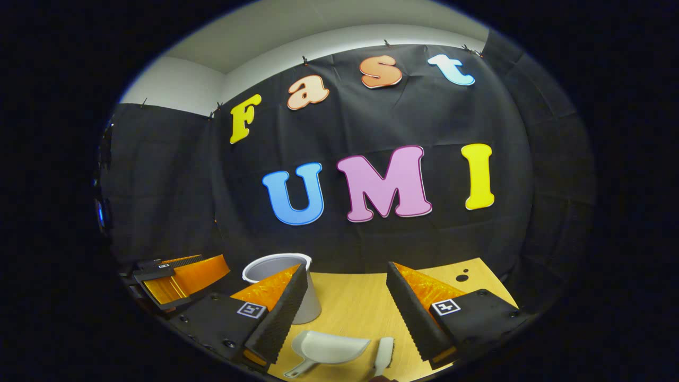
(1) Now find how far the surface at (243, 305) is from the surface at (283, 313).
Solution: 2.6 cm.
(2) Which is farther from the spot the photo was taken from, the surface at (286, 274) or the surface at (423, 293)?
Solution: The surface at (286, 274).
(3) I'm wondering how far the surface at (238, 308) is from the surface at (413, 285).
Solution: 11.4 cm.
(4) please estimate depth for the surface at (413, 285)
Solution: 9.6 cm.
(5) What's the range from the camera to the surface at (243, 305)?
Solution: 6.5 cm.
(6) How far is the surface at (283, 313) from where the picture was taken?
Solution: 7.7 cm.
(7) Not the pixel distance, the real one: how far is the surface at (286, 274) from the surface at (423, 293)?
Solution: 10.7 cm.
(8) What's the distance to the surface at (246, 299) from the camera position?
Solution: 7.7 cm.
